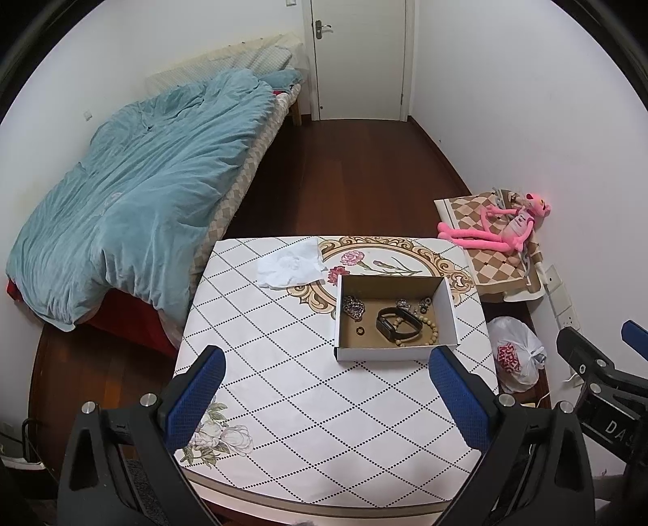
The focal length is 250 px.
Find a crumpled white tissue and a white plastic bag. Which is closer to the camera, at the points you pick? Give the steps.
Crumpled white tissue: pixel (290, 265), depth ≈ 48.5 cm
White plastic bag: pixel (514, 354), depth ≈ 58.0 cm
Depths: 48.5 < 58.0
Answer: crumpled white tissue
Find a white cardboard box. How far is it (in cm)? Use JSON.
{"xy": [446, 302], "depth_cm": 36.5}
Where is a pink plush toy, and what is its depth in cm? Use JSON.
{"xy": [502, 231], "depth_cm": 79.4}
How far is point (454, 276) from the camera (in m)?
0.461
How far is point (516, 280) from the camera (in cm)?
68.9
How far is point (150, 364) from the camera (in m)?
0.817
